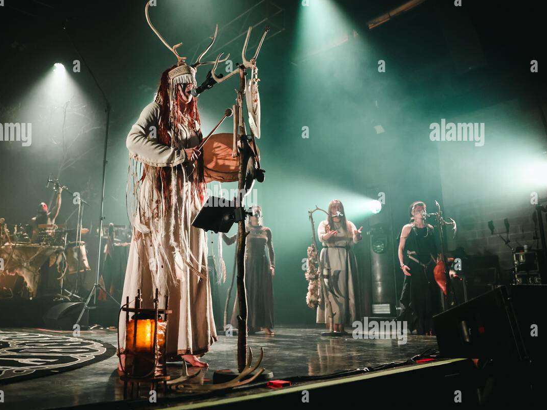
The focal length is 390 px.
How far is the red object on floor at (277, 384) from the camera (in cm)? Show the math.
Edges: (266, 384), (291, 384)
Real size across the view ~ 11.5 cm
Apparent size = 291 - 266 = 25 px
Depth = focal length * real size / apparent size = 390 * 11.5 / 25 = 179.4 cm
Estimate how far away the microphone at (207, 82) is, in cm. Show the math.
Edges: (192, 95), (223, 75)
Real size across the view ~ 21.9 cm
Apparent size = sqrt((223 - 192)**2 + (95 - 75)**2) = 37 px
Depth = focal length * real size / apparent size = 390 * 21.9 / 37 = 230.8 cm
